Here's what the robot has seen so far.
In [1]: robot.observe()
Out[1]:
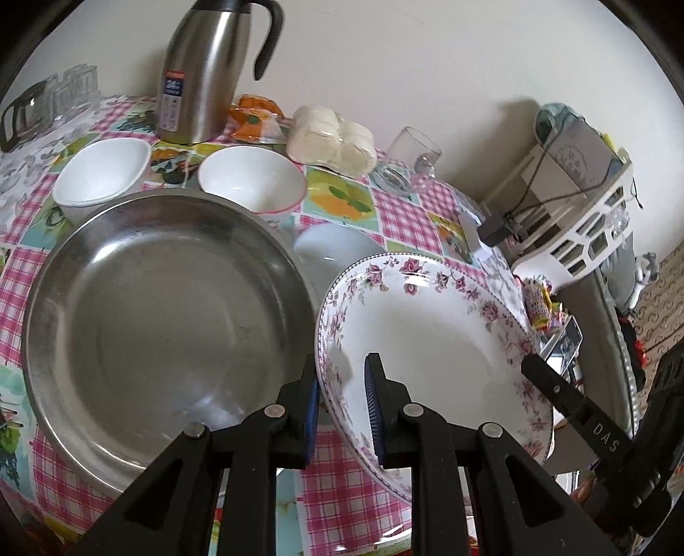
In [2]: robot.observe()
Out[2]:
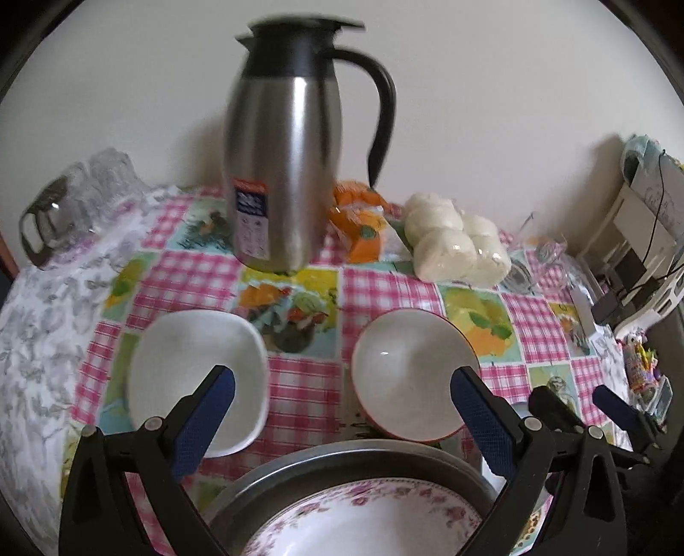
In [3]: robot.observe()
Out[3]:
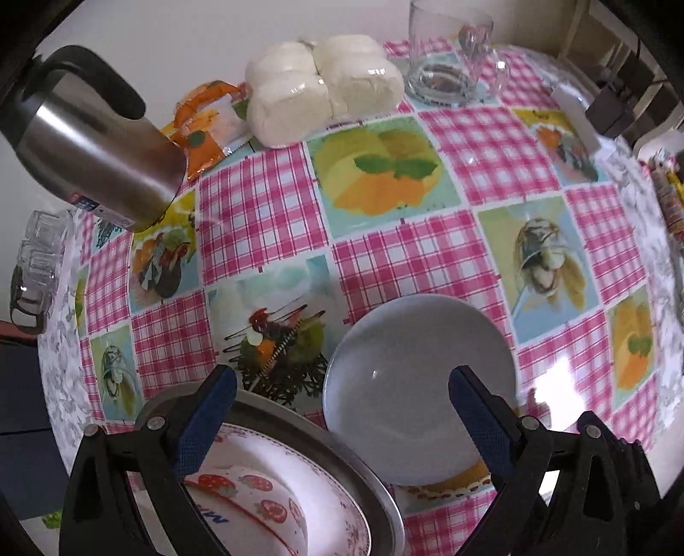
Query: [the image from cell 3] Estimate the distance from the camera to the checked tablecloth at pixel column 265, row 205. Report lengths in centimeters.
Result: 21.9
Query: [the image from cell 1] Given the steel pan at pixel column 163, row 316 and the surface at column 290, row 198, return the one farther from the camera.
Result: surface at column 290, row 198
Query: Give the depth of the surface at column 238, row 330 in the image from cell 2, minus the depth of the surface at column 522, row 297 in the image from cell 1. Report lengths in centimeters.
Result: -34.6
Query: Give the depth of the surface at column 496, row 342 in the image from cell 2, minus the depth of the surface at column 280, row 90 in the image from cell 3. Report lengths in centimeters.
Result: 12.5
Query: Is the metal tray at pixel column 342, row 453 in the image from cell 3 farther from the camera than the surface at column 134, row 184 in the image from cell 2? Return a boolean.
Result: False
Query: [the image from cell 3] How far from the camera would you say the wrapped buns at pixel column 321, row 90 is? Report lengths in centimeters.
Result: 16.9
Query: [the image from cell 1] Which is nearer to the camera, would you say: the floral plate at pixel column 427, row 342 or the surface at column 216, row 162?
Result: floral plate at pixel column 427, row 342
